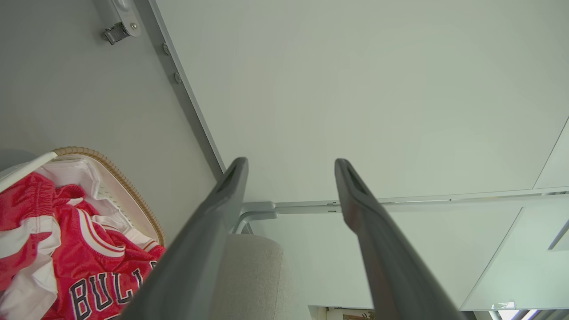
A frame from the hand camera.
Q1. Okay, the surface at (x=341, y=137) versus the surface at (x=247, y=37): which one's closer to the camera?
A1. the surface at (x=247, y=37)

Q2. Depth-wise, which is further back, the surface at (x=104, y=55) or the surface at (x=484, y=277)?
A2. the surface at (x=484, y=277)

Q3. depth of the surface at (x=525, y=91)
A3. 56.2 centimeters

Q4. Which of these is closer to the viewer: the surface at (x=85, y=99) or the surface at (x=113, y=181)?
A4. the surface at (x=113, y=181)

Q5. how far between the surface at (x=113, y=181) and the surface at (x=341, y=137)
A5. 62.3 centimeters

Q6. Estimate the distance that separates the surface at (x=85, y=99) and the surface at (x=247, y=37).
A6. 41.4 centimeters

